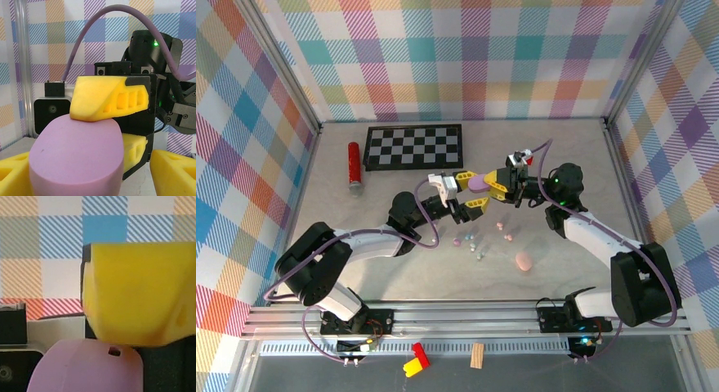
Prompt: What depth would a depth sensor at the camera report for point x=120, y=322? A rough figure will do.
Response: Close to 0.10 metres.

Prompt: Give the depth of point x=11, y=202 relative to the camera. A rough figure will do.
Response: The camera is 0.73 metres from point x=11, y=202.

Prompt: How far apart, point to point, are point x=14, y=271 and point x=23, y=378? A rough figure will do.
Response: It's about 0.63 metres.

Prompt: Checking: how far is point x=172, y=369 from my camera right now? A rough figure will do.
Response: Roughly 0.17 metres.

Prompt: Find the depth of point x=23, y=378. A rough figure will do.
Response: I'd say 0.17 metres.

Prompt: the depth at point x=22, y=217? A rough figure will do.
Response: About 0.74 metres.

